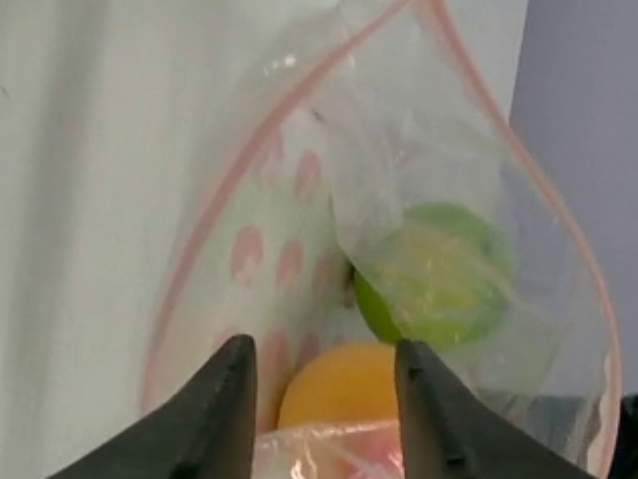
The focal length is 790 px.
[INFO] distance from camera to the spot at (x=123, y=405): 25.2 cm
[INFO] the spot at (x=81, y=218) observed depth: 22.1 cm
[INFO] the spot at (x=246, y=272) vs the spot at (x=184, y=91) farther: the spot at (x=246, y=272)
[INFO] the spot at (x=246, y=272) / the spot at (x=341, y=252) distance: 9.6 cm
